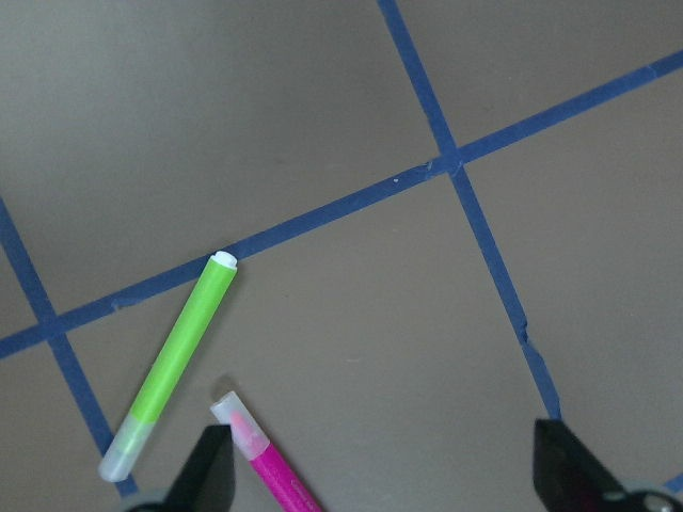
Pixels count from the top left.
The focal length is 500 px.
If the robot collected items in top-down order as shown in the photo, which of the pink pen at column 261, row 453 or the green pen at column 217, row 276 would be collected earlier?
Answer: the green pen
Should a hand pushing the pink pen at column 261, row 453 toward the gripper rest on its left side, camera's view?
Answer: yes
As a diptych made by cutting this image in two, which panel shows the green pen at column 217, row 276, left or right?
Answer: left
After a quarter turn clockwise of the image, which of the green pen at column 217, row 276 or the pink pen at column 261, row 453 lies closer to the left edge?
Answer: the pink pen
